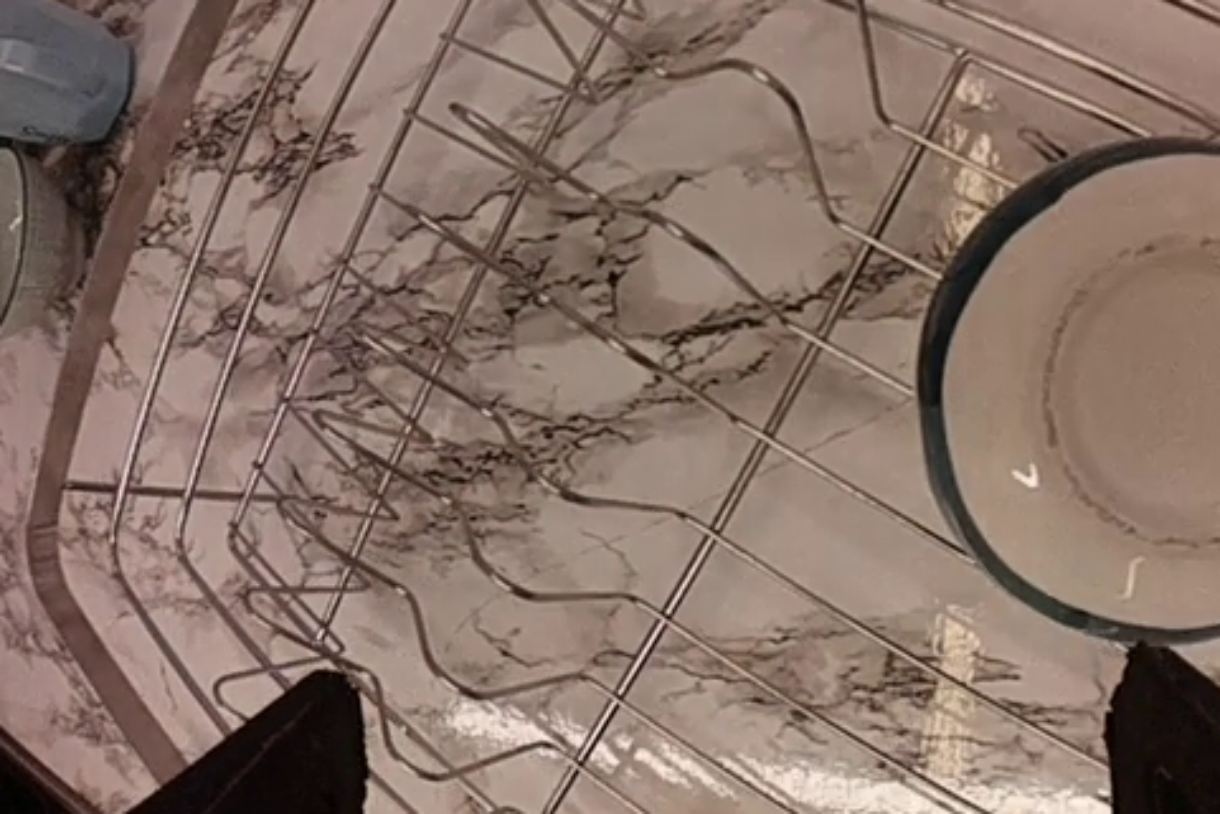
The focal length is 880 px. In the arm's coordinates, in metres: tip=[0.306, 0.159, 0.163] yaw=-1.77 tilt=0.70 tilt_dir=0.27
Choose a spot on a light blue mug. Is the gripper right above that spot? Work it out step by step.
Light blue mug: at (29, 69)
Spot straight below the gripper: (922, 545)
Error right in the picture ≈ -0.382 m
Error up in the picture ≈ 0.192 m
Picture right, in the arm's axes = (cos(yaw), sin(yaw)) = (cos(-1.77), sin(-1.77)) = (-0.198, -0.980)
Picture up, in the arm's axes = (-sin(yaw), cos(yaw)) = (0.980, -0.198)
Move = error right · picture right + error up · picture up = -0.382 · (-0.198, -0.980) + 0.192 · (0.980, -0.198) = (0.264, 0.336) m
Goal = tip + move = (0.306, 0.159) + (0.264, 0.336) = (0.570, 0.495) m
Length of the move = √(0.264² + 0.336²) = 0.427 m
Lined up (within 0.02 m)? 0.427 ≥ 0.02, so no
